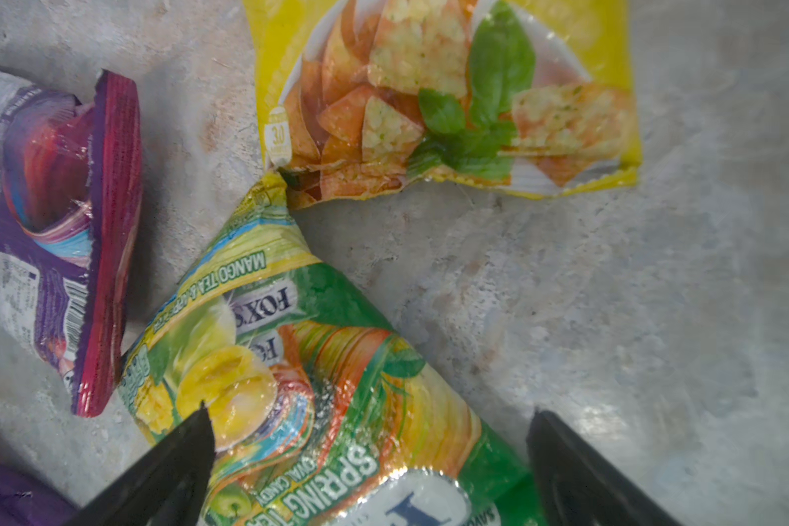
In a depth map from this camera where larger values mean farther, would the yellow chips packet at pixel column 442, row 70 have a larger value than the purple packet at pixel column 44, row 229?
no

With one ping from a sonar on the camera, would it pick up the echo off the yellow chips packet at pixel column 442, row 70 before the one off the purple packet at pixel column 44, row 229?
yes

In a y-up frame laid over the photo, is the y component of the offset vector from the purple packet at pixel column 44, row 229 toward the yellow chips packet at pixel column 442, row 70 negative or positive?
positive

If this photo were mirrored top-to-bottom, would the purple packet at pixel column 44, row 229 appear on the right or left of the yellow chips packet at pixel column 442, row 70?
left

Suppose a light puff of air blows the purple packet at pixel column 44, row 229 slightly toward the camera's right. Do the purple packet at pixel column 44, row 229 and the yellow chips packet at pixel column 442, row 70 end up closer together or further apart?
closer together

Scanning this photo from top to bottom, which of the purple packet at pixel column 44, row 229 or the yellow chips packet at pixel column 442, row 70 do you reach last?
the purple packet

